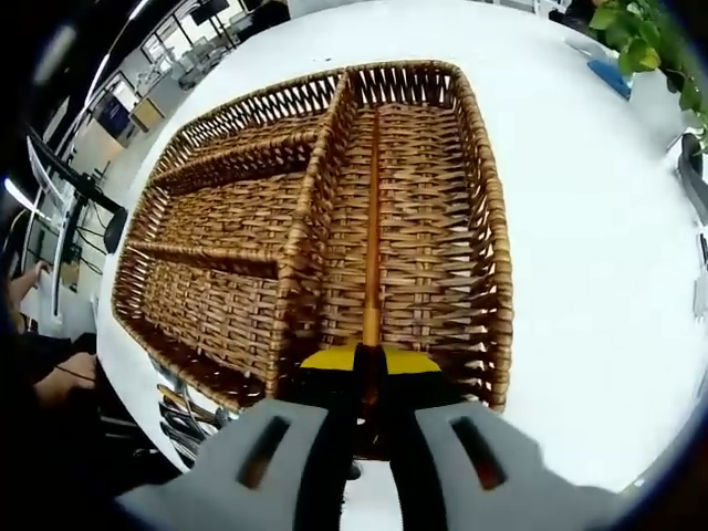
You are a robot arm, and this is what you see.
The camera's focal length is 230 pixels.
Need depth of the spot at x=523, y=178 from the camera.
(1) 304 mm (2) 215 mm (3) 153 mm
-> 3
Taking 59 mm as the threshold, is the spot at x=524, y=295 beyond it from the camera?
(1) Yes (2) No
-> 1
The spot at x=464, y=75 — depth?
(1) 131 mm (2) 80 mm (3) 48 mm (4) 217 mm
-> 1
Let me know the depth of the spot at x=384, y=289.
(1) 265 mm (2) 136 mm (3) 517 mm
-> 2
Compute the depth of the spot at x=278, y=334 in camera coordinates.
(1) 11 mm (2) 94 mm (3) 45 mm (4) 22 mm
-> 2
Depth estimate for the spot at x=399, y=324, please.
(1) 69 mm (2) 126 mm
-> 2
